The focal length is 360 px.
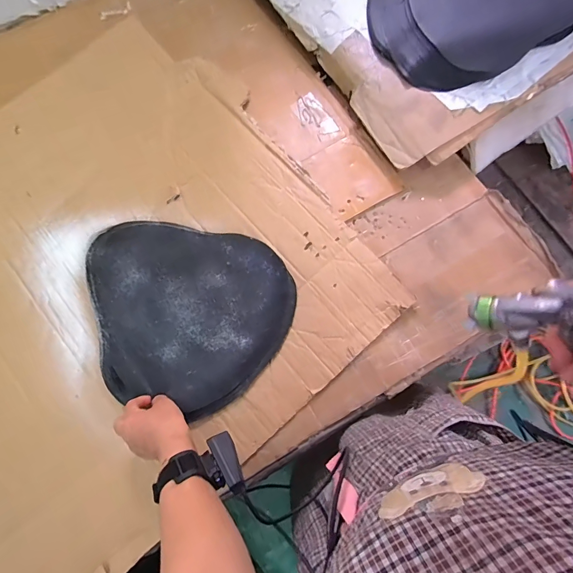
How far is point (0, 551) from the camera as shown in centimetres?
53.0

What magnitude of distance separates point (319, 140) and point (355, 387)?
48.5 centimetres

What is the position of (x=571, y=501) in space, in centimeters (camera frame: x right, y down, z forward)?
(18.0, 13.6, 22.8)

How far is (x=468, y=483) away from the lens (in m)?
0.269

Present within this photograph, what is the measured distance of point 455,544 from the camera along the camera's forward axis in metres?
0.221

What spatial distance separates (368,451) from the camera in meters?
0.472

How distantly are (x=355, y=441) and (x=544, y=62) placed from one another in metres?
0.750

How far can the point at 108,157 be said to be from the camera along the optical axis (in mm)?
656

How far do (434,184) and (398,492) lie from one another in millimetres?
589

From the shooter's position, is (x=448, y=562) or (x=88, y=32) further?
(x=88, y=32)

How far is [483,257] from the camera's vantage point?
26.39 inches

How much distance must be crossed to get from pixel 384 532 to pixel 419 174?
0.631m

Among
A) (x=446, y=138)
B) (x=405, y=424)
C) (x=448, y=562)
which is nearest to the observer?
(x=448, y=562)

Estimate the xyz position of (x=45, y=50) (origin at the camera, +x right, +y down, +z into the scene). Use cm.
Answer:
(-59.6, -58.3, 89.0)

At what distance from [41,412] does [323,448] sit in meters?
0.638

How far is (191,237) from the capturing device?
663 millimetres

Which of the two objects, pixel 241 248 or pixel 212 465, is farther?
pixel 241 248

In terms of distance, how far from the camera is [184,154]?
27.58 inches

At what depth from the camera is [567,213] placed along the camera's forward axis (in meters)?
1.340

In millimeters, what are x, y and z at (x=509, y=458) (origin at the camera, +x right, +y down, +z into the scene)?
(178, 137, 287)

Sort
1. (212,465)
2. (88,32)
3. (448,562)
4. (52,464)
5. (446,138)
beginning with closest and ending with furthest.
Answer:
(448,562) → (212,465) → (52,464) → (446,138) → (88,32)

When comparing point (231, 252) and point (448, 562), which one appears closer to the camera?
point (448, 562)

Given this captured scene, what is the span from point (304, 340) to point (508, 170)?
4.243ft
